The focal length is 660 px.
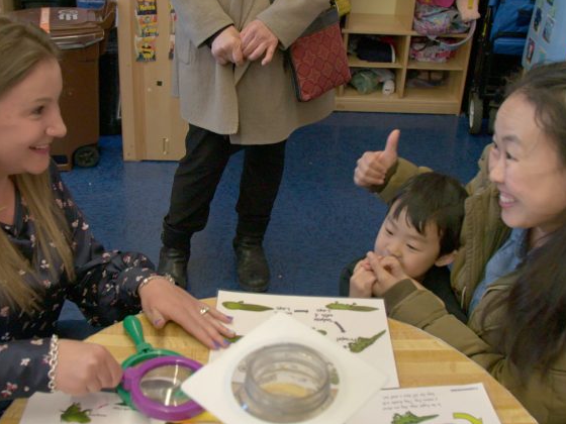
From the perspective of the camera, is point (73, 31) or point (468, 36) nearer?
point (73, 31)

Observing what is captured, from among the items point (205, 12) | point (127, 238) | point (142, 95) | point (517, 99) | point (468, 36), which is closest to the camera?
point (517, 99)

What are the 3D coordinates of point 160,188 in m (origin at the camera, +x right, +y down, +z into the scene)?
(-0.53, -0.10, 2.86)

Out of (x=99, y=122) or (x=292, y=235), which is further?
(x=99, y=122)

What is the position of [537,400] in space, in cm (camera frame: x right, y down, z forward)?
(38, 28, 100)

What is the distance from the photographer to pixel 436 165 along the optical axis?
128 inches

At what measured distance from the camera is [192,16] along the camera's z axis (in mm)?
1794

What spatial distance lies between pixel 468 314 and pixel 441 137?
2270mm

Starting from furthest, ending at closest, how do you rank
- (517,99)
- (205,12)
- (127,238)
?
(127,238) > (205,12) > (517,99)

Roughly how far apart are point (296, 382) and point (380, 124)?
320 centimetres

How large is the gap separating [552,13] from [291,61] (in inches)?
66.4

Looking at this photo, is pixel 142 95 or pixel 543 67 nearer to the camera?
pixel 543 67

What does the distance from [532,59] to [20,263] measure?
2.84 meters

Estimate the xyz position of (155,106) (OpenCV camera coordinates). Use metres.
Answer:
(-0.57, -0.47, 2.96)

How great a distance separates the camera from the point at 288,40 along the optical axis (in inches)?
71.2

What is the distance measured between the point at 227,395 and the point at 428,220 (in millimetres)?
969

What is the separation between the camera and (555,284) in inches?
40.1

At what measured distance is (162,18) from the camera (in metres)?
2.74

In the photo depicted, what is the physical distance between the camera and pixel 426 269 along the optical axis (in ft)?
5.11

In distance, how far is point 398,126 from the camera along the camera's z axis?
3703mm

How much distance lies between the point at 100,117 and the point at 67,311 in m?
1.49

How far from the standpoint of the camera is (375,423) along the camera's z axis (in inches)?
34.4

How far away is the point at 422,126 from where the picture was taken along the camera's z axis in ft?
12.2
